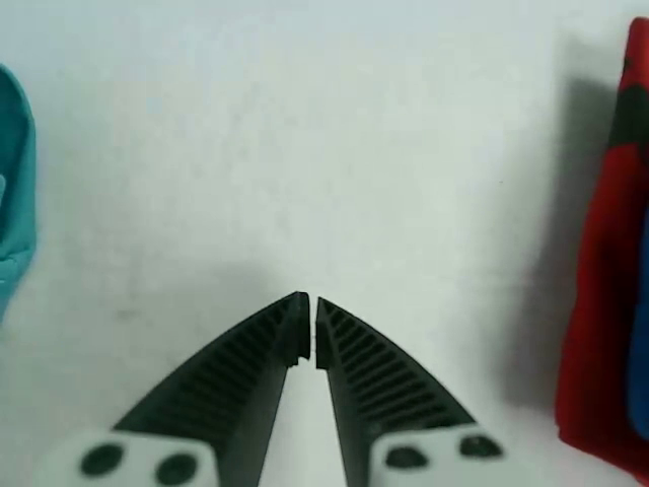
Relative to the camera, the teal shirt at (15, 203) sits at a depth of 15 cm.
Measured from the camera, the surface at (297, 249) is 15 cm away.
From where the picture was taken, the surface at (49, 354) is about 15 cm away.
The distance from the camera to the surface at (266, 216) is 15 cm.
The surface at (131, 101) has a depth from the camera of 16 cm.
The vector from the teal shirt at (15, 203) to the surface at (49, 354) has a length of 5 cm.
